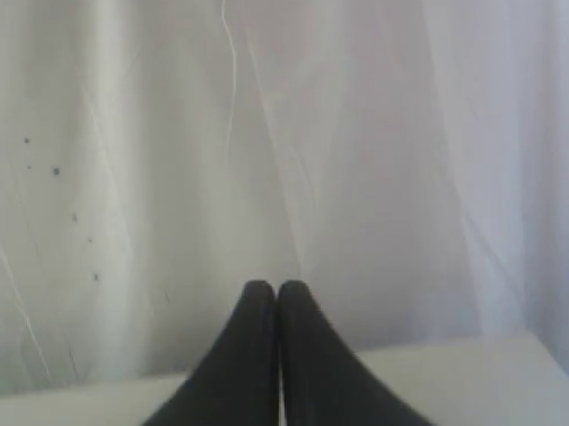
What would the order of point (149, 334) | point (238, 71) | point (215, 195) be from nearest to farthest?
point (238, 71) → point (215, 195) → point (149, 334)

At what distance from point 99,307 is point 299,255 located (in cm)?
33.1

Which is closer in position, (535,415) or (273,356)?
(273,356)

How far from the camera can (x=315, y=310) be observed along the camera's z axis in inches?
4.07

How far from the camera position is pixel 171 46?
29.26 inches

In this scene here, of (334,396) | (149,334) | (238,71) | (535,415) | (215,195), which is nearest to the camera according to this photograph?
(334,396)

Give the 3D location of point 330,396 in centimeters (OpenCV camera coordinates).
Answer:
(0.6, 2.4, 7.7)

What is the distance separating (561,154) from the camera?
764mm

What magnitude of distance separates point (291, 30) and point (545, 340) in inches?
23.31

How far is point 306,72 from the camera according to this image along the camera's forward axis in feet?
2.455

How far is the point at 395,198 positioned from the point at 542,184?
7.78 inches

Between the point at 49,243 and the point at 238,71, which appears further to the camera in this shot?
the point at 49,243

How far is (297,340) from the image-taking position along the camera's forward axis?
9.2cm

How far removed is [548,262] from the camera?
2.693 ft

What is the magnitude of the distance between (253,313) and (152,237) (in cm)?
76.5

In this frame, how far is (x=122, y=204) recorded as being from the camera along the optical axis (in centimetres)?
82.6

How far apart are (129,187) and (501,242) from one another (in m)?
0.546

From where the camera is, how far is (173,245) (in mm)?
844

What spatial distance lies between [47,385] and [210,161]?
0.488 metres

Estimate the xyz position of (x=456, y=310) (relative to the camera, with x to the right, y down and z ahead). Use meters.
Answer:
(0.257, 0.145, 0.858)

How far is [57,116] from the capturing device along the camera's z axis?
78.6 cm

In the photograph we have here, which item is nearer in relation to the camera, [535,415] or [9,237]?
[535,415]

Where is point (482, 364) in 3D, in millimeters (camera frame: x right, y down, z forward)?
(256, 195, 751)
